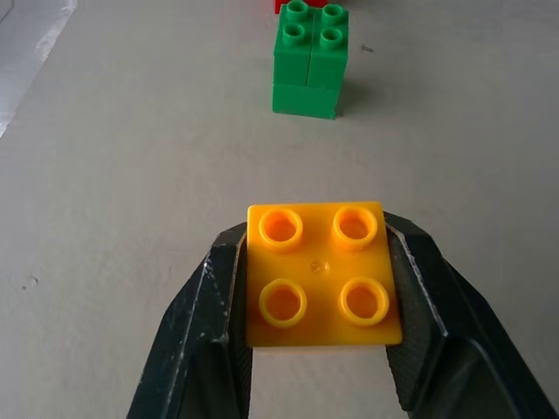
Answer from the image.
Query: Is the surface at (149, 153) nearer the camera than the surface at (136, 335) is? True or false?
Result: false
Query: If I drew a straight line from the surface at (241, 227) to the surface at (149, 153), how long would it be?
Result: 7.6 centimeters
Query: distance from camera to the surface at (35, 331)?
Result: 11.2 centimeters
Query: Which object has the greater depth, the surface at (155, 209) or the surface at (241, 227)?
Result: the surface at (155, 209)
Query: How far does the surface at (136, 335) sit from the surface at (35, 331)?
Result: 3.4 centimeters
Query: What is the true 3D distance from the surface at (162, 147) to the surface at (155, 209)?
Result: 3.0 centimeters
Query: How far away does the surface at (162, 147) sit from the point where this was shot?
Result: 14.8 centimeters
